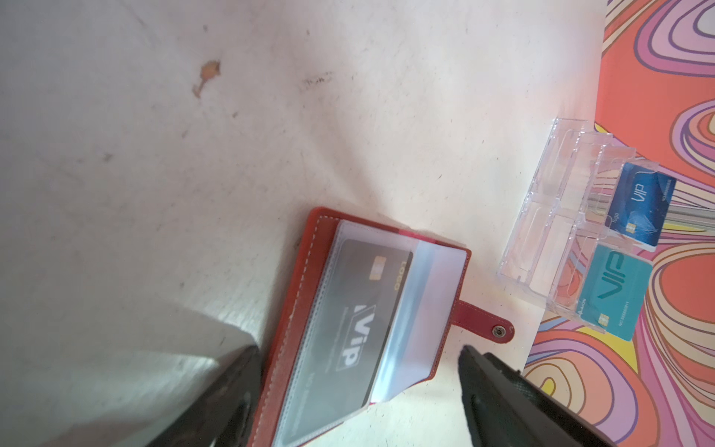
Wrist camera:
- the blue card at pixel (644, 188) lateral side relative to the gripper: right
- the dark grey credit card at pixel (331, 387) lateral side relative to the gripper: left
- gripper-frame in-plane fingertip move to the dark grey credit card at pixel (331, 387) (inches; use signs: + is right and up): -0.5, -1.2
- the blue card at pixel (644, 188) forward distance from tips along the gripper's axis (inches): 8.7
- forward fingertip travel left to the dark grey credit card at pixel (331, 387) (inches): 0.4
